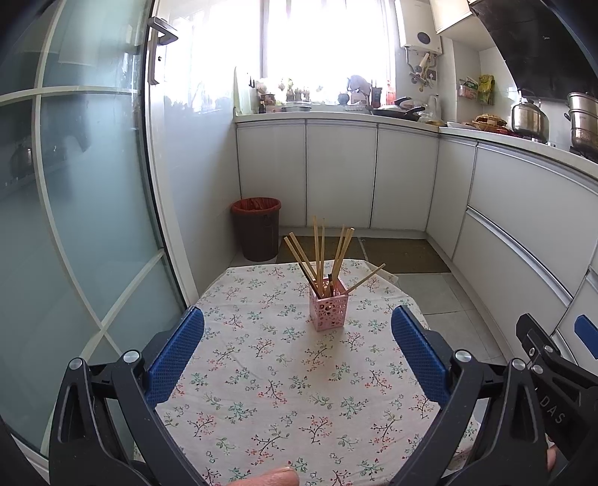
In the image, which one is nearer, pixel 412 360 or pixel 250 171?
pixel 412 360

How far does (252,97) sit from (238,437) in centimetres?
177.0

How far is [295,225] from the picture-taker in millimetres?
1460

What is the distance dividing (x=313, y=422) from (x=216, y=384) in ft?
0.656

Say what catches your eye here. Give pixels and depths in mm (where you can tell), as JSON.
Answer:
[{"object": "floral tablecloth", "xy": [284, 378], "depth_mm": 397}, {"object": "frosted glass door", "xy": [75, 209]}, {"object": "red liner", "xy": [257, 204]}, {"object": "pink perforated holder", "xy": [329, 309], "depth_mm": 483}]

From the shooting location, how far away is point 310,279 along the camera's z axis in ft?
1.681

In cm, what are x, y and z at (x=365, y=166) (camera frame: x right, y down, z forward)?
(38.4, -44.9, 123.4)

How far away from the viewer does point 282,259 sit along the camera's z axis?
4.197ft

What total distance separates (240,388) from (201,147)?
853 mm

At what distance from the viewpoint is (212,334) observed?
0.490m

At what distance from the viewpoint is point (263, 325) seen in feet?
1.726

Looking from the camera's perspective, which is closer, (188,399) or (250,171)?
(188,399)

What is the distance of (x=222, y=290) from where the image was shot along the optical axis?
640 millimetres

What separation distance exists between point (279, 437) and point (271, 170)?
1.262 m

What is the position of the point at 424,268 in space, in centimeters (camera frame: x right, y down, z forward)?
(70.5, 13.6, 115.9)

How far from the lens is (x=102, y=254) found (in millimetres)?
290

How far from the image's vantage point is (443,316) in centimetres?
83.0

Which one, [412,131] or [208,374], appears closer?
[208,374]
